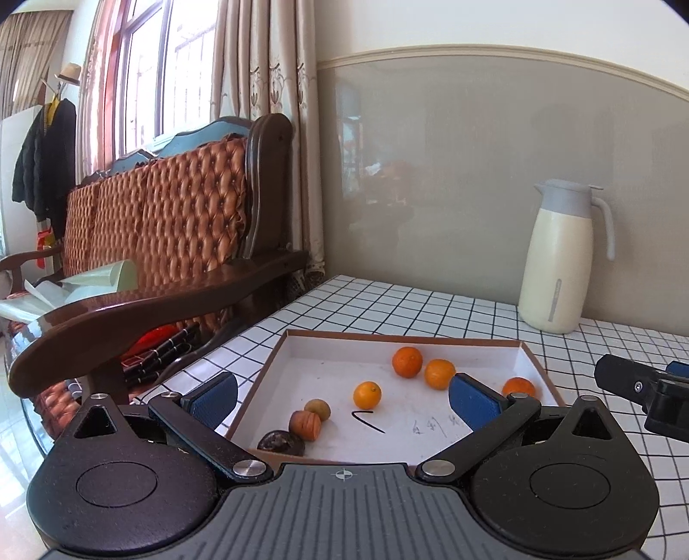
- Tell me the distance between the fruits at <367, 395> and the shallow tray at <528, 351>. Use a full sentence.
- The estimated distance from the shallow tray at <528, 351> to the fruits at <367, 395> is 22.4 centimeters.
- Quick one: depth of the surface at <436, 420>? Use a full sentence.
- Measured from the camera, the surface at <436, 420> is 32.6 centimeters away.
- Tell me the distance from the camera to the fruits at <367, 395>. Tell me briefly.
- The fruits at <367, 395> sit 34.1 centimeters from the camera.
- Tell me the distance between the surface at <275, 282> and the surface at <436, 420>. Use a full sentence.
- The distance from the surface at <275, 282> to the surface at <436, 420> is 50.8 centimeters.
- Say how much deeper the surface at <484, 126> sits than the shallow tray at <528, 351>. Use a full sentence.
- Relative to the camera, the surface at <484, 126> is deeper than the shallow tray at <528, 351> by 18.3 centimeters.
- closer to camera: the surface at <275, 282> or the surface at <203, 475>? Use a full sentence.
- The nearer to the camera, of the surface at <275, 282> and the surface at <203, 475>, is the surface at <203, 475>.
